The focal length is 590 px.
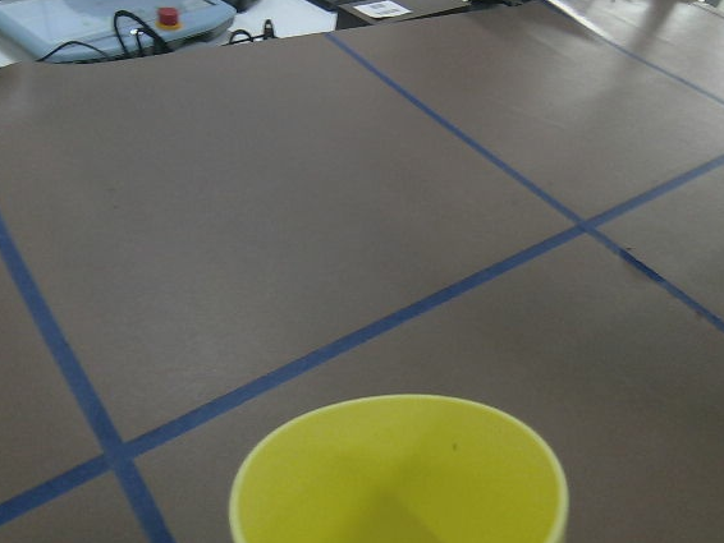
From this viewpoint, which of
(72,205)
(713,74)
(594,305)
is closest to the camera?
(72,205)

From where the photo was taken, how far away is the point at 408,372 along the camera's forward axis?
0.409m

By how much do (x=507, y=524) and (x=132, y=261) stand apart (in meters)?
0.363

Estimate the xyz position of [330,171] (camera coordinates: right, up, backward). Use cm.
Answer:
(-3.1, 10.0, -59.5)

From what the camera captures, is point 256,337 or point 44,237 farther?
point 44,237

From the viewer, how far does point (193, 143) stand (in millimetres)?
584

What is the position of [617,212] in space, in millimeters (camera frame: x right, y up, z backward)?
(277, 64, -647)

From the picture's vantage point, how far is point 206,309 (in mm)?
416

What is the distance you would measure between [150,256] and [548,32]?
36.06 inches

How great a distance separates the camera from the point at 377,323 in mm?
440

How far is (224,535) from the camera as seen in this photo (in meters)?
0.298

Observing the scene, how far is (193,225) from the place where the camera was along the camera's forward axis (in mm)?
486

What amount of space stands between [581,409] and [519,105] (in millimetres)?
527

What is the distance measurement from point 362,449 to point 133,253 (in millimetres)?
337

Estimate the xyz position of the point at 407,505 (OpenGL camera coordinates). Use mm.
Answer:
(13, -65, -165)

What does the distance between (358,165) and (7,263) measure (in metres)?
0.334

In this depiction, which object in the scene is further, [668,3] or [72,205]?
[668,3]

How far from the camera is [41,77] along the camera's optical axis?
621mm

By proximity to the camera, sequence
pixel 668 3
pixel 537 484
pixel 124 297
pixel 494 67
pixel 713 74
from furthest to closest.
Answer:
1. pixel 668 3
2. pixel 713 74
3. pixel 494 67
4. pixel 124 297
5. pixel 537 484

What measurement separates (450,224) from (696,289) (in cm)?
24.0

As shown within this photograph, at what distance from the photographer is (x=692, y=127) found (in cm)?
87.7

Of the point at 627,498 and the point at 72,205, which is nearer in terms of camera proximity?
the point at 627,498

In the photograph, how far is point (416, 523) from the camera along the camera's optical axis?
0.164 meters
